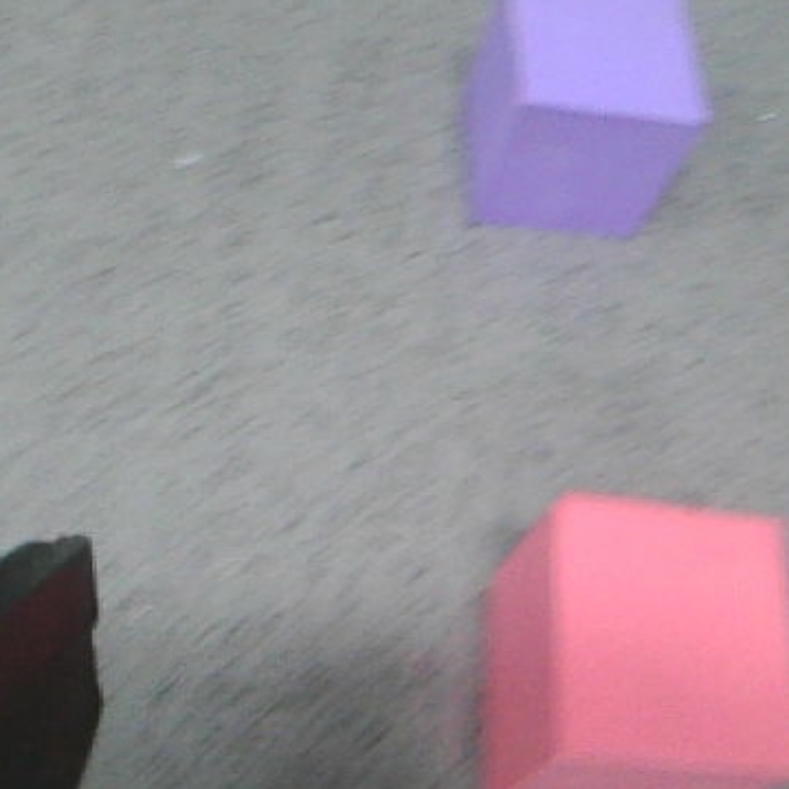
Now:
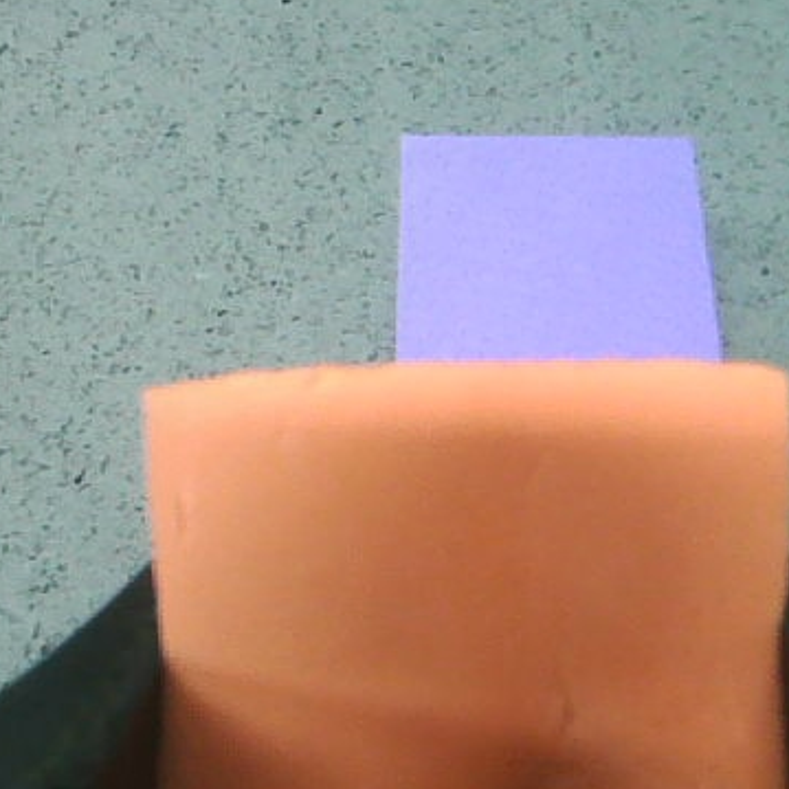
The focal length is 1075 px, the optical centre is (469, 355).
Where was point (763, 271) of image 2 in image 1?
hidden
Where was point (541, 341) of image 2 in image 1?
[593, 85]
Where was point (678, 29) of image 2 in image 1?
out of view
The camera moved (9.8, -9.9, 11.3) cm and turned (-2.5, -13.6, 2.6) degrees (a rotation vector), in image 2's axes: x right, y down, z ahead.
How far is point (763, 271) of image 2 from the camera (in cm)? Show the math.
Same point in image 1: hidden, so can't triangulate
Depth ~ 27.7 cm
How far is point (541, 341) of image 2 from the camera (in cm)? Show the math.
Same point in image 1: (593, 85)
Lens distortion: small
Without the rotation = (593, 85) rotated by (2.5, 13.6, -2.6) degrees = (853, 5)
Disparity in y = 5 - 341 = -336 px
Pixels from centre = 5 - 355 = -350 px
Depth = (focal length * move down - pixels from centre * move ahead) / disparity = (1075 * (-9.9) - (-350) * 11.3) / (-336) = (-10642.5 - (-3955)) / (-336) = -6687.5 / (-336) = 19.9 cm
